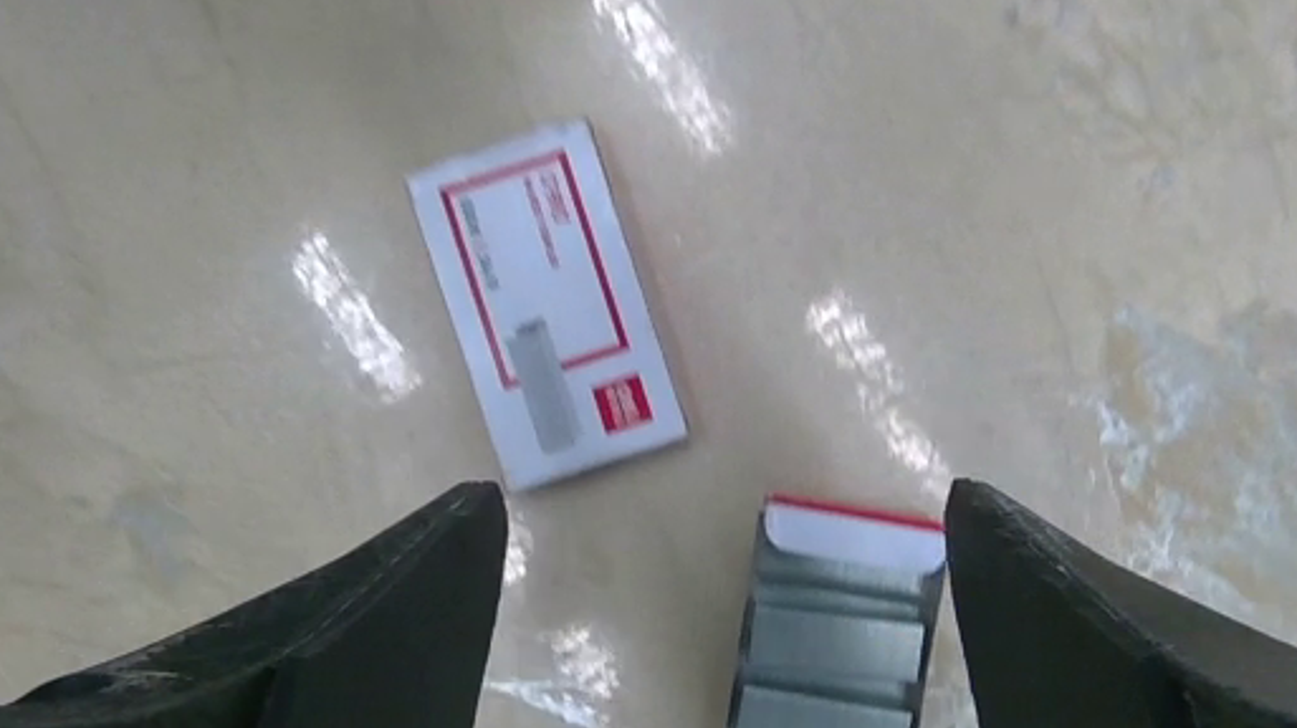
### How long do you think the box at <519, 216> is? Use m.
0.068 meters

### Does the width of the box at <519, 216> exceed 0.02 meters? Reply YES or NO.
YES

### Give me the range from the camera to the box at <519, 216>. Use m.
0.201 meters

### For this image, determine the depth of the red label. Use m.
0.202 meters

